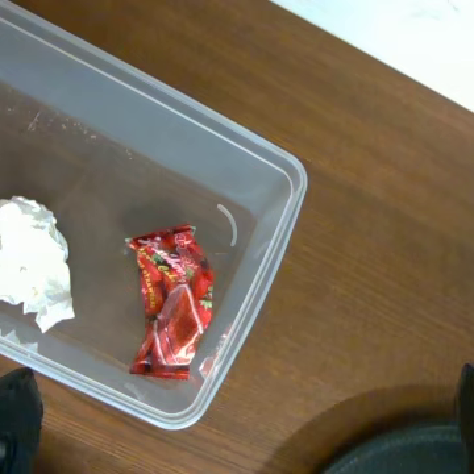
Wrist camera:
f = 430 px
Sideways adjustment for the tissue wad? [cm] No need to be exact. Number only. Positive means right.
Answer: -17
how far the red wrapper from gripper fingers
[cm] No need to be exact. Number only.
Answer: 23
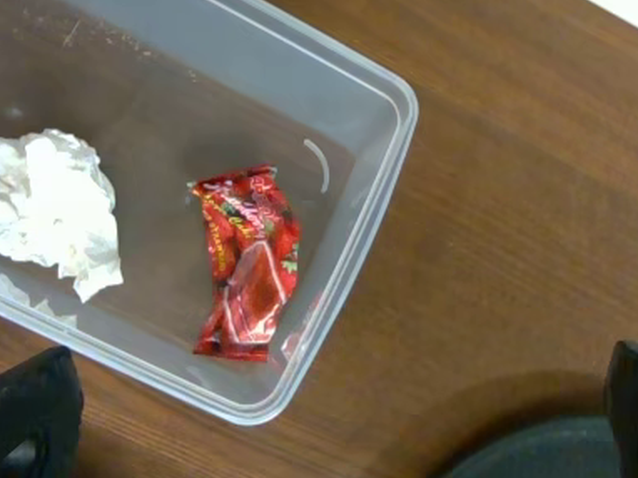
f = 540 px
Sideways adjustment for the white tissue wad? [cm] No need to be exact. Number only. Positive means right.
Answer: -17
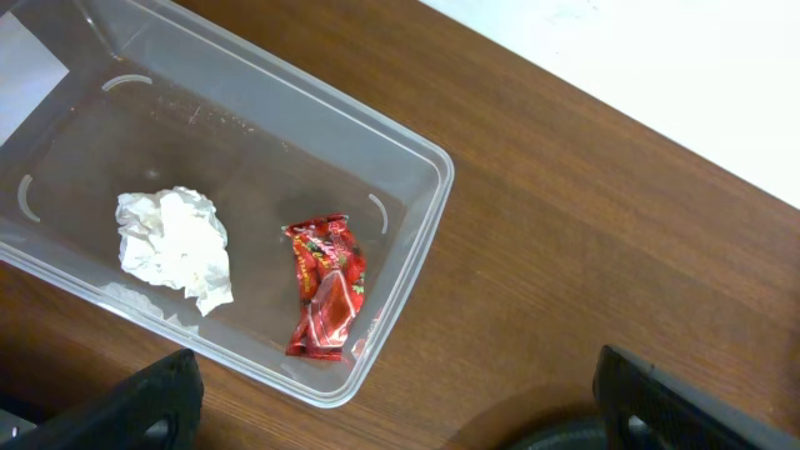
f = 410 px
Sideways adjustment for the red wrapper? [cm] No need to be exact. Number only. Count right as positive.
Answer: -6
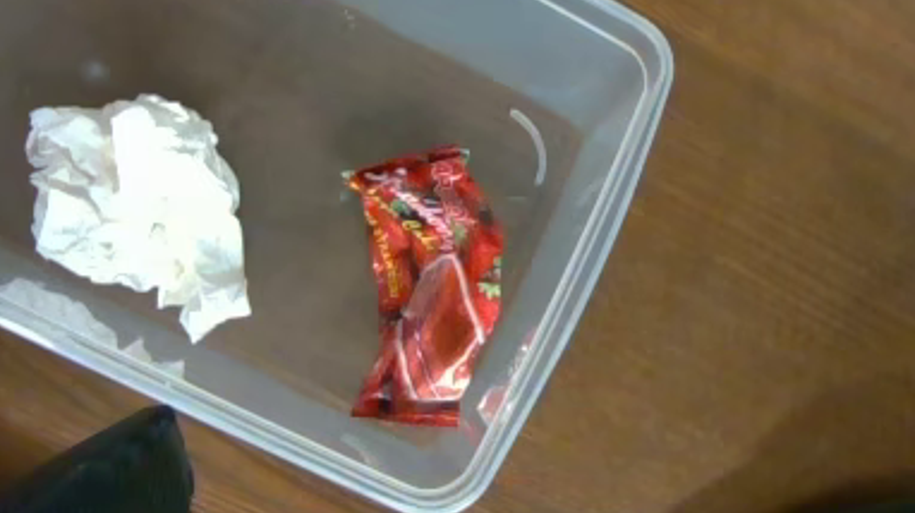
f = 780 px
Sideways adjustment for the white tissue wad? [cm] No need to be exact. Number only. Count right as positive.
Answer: -17
